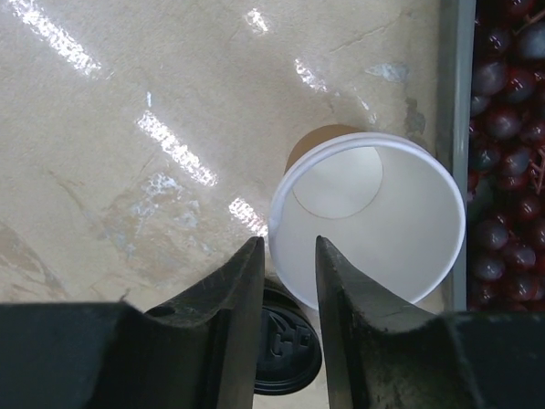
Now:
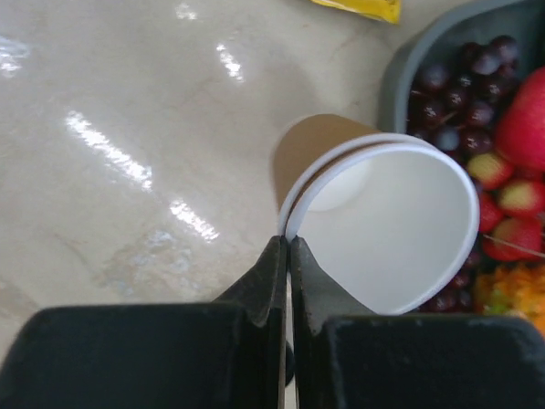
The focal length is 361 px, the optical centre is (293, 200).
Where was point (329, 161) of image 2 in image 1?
moved
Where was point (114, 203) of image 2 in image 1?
[111, 137]
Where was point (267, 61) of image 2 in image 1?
out of view
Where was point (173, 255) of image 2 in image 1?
[179, 206]
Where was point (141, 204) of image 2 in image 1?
[141, 141]
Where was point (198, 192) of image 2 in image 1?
[207, 128]
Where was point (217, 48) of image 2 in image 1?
out of view
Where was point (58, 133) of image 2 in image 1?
[47, 47]
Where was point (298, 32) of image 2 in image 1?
out of view
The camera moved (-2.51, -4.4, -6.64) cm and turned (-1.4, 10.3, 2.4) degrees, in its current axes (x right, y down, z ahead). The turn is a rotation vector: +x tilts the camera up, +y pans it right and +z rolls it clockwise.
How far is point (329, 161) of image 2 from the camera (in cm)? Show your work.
Same point in image 1: it moved, so can't triangulate
Estimated depth ~ 13.9 cm
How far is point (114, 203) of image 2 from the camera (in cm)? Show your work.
Same point in image 1: (111, 137)
Lens distortion: small
Without the rotation = (111, 137) rotated by (1.4, -10.3, -2.4) degrees = (16, 130)
Parallax in x = 16 - 114 = -98 px
Pixels from centre = 16 - 293 = -277 px
Depth = (focal length * move right - pixels from centre * move ahead) / parallax = (361 * (-2.51) - (-277) * (-6.64)) / (-98) = (-906.11 - 1839.28) / (-98) = -2745.39 / (-98) = 28.0 cm
